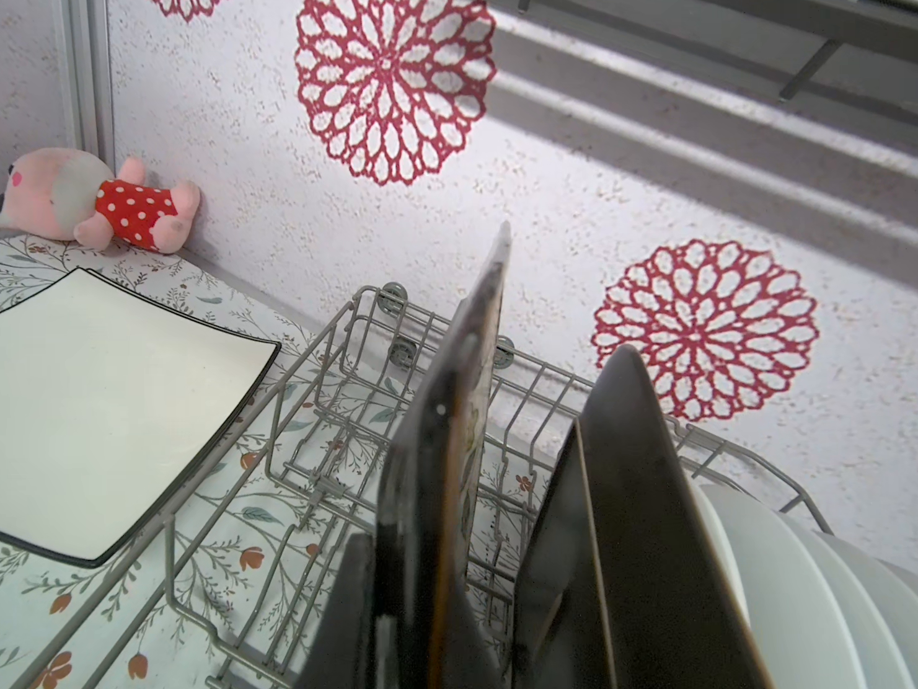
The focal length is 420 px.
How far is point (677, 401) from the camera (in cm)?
41.2
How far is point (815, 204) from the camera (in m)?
0.317
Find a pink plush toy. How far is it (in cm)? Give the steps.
Position in the image: (66, 200)
Edges: (82, 244), (101, 161)
Span in pixels = sqrt((101 - 82)^2 + (244 - 161)^2) = 85 px
Actual span: about 10.1 cm
Depth = focal length * actual span / span in pixels = 420 * 10.1 / 85 = 49.9 cm
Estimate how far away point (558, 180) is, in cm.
38.1
